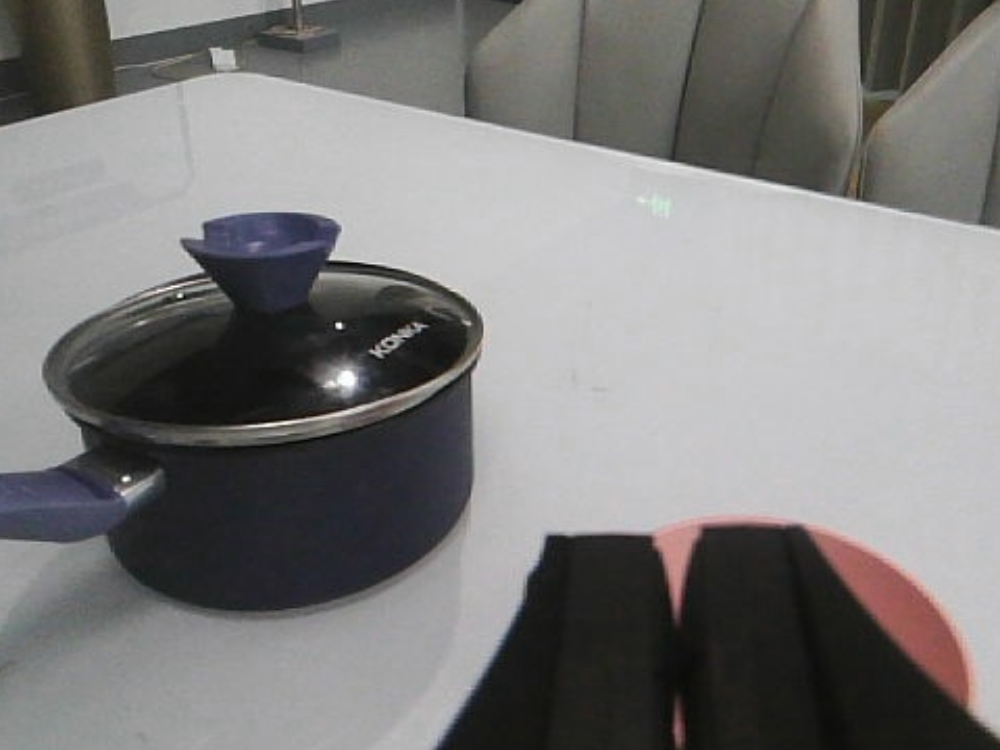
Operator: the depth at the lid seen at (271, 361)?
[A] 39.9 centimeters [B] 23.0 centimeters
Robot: A
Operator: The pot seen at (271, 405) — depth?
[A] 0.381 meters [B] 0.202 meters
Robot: A
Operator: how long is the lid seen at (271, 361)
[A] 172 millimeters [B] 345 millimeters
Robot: A
